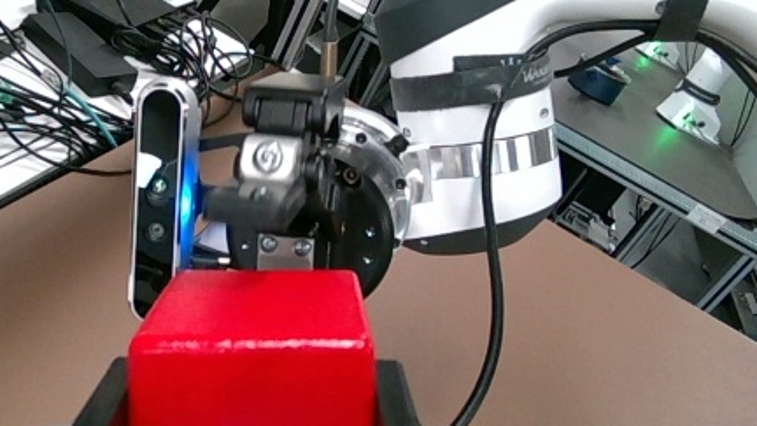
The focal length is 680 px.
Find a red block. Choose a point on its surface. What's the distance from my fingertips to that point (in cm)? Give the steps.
Where the fingertips would meet: pixel (255, 395), depth ~ 16.4 cm
Red block: pixel (251, 363), depth ~ 13.2 cm
Forward = object depth - fingertip depth = 13.2 - 16.4 = -3.2 cm
Right of the fingertips ~ 0.1 cm
Down from the fingertips ~ -1.8 cm
Distance = sqrt(forward**2 + right**2 + down**2) = sqrt((-3.2)**2 + 0.1**2 + (-1.8)**2) = 3.7 cm
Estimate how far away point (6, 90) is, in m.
0.887
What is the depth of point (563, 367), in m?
0.932
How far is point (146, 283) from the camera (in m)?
0.237
